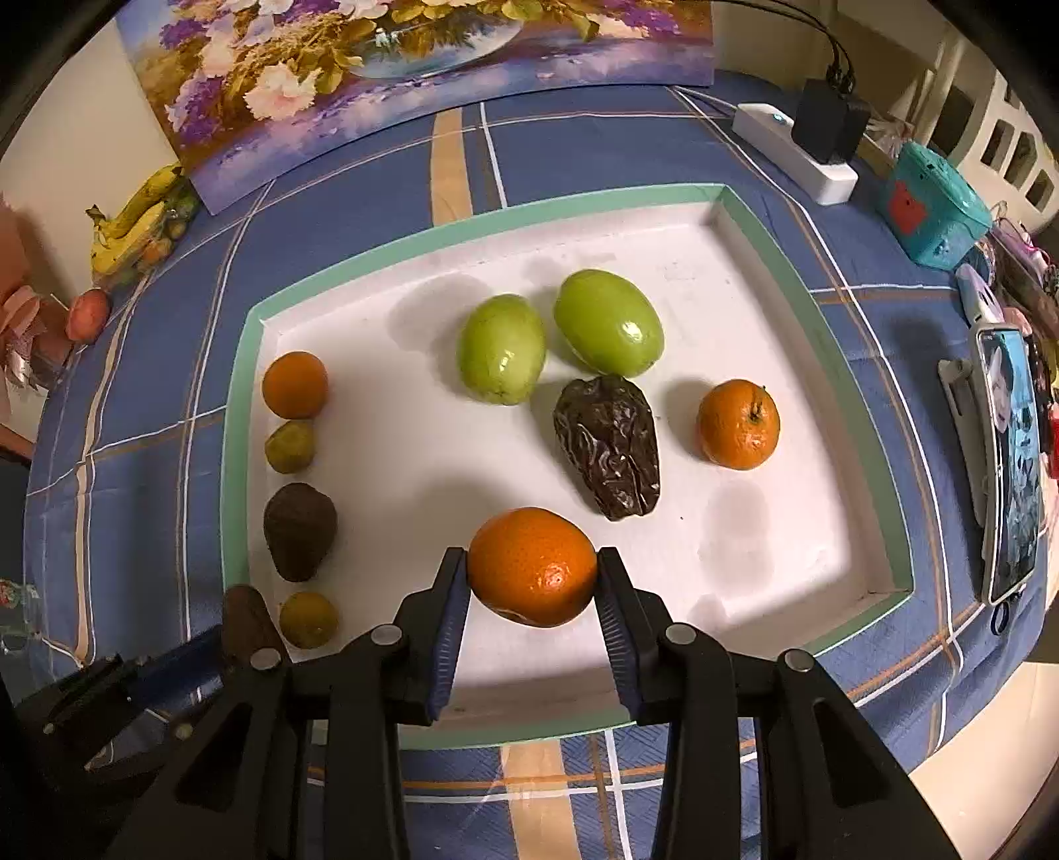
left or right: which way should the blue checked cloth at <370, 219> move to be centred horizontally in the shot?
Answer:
Right
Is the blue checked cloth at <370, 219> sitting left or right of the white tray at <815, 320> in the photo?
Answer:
Left
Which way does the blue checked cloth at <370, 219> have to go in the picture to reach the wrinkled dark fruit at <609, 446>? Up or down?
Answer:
Down
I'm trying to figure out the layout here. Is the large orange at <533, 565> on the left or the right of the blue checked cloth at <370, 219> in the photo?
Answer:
Right
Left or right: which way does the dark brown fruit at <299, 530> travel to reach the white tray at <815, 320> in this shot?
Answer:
Right
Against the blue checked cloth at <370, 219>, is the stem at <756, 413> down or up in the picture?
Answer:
Down
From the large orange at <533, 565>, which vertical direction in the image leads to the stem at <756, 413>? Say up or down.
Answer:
Up
